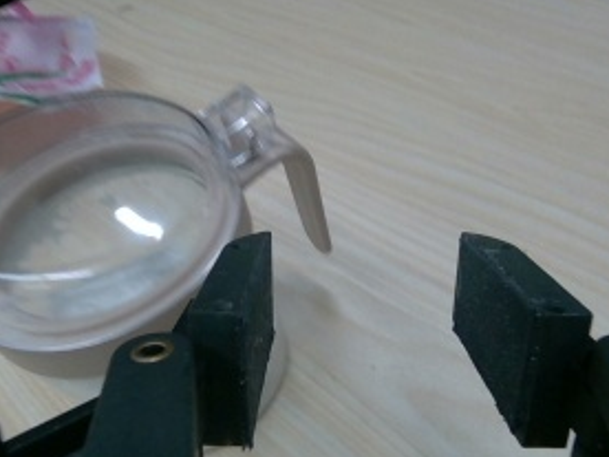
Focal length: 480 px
Query: Compared with the jar at pixel (65, 230), is the surface at (164, 365) farther from the camera? True or false?
Result: False.
Query: What distance separates the surface at (493, 9) from the jar at pixel (65, 230)?
Result: Approximately 13.9 inches.
Query: Say which is nearer to the lens: the surface at (45, 416) or the surface at (493, 9).
Result: The surface at (45, 416).
Query: Would you say the surface at (173, 250) or the surface at (506, 199) is farther from the camera?
Result: The surface at (506, 199).
Query: Camera-to-surface at (137, 155) range?
Result: Approximately 6.2 inches.
